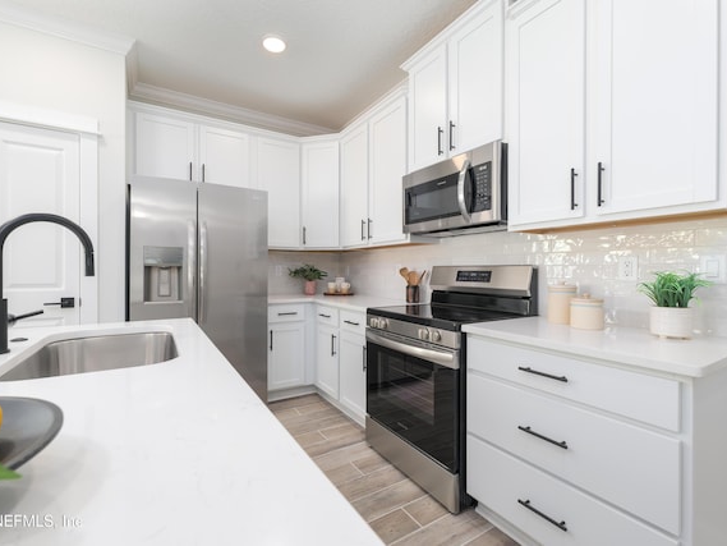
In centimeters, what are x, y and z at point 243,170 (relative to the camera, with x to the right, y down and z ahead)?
(-109, -93, 324)

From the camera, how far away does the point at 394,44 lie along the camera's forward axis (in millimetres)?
2559

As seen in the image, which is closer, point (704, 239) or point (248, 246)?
point (704, 239)

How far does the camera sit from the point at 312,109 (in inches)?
140

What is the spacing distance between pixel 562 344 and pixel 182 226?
241 cm

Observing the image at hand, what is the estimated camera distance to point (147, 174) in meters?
2.82

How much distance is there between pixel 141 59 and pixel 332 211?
1.91m

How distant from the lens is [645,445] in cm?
114

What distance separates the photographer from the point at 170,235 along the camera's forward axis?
98.3 inches

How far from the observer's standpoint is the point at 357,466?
84.4 inches

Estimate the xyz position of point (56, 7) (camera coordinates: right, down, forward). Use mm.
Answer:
(-1883, -1631, 2147)

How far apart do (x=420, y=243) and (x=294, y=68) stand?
1.70 metres

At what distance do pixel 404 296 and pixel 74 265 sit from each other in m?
2.42

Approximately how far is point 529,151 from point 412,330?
1.05 m

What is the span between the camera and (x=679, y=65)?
1297mm

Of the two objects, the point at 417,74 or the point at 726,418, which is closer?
the point at 726,418

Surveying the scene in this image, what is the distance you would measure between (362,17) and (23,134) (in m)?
2.25

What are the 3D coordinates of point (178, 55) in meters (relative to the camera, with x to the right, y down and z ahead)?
(-1.38, -1.62, 2.64)

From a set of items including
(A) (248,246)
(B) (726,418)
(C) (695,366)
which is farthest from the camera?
(A) (248,246)

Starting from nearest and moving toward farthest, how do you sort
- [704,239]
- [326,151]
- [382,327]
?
[704,239] → [382,327] → [326,151]

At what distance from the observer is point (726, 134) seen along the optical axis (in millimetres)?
1207

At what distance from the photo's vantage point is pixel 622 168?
57.2 inches
